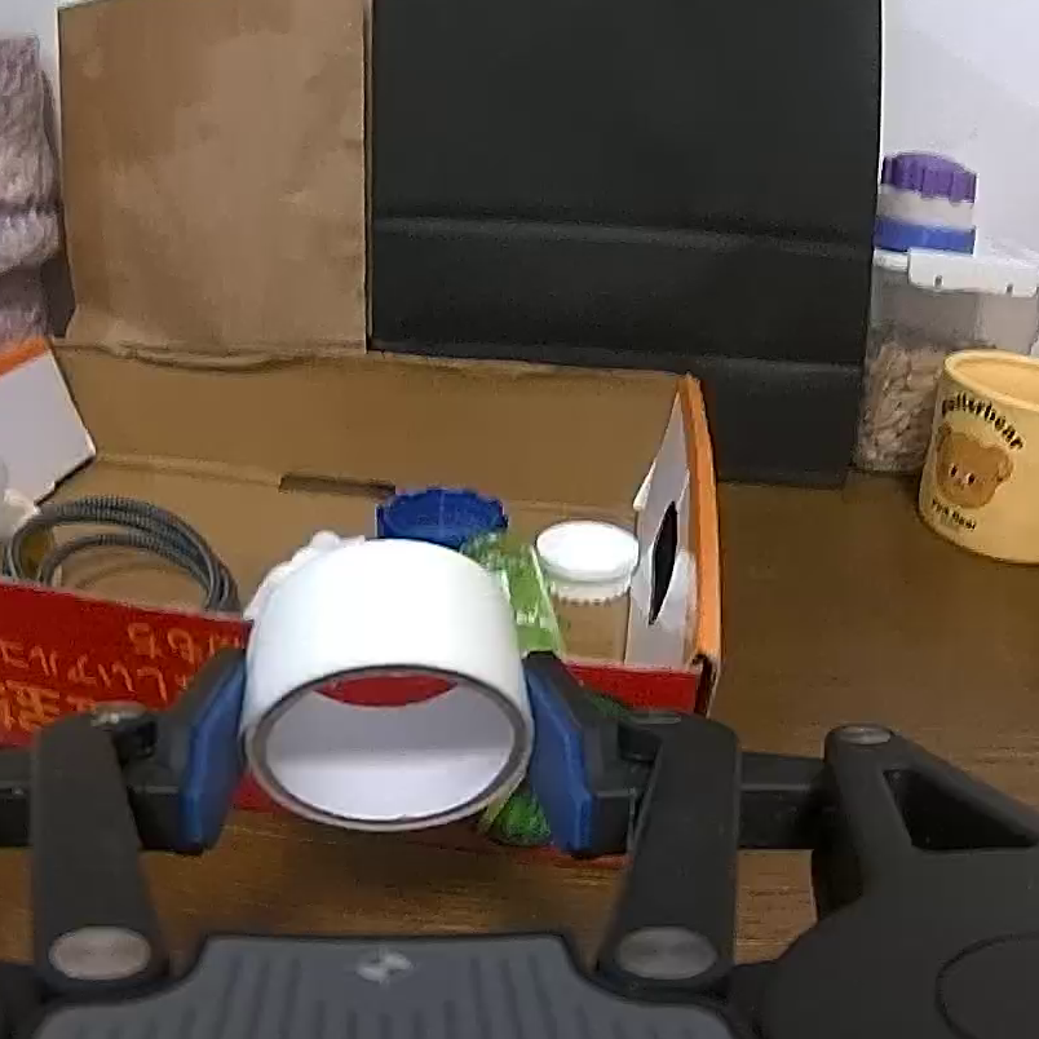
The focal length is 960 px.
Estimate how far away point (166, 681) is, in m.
0.247
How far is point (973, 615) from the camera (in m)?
0.341
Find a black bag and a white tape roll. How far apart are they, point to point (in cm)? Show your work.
Black bag: pixel (626, 45), depth ≈ 41.9 cm
White tape roll: pixel (388, 605), depth ≈ 12.7 cm
Offset across the image ≈ 23.9 cm
Depth offset = 41.9 - 12.7 = 29.2 cm
Straight-line distance = sqrt(offset across the image^2 + depth offset^2) = sqrt(23.9^2 + 29.2^2) = 37.7 cm
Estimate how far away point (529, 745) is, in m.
0.125
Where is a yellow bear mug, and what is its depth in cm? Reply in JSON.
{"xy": [1028, 436], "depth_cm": 35.8}
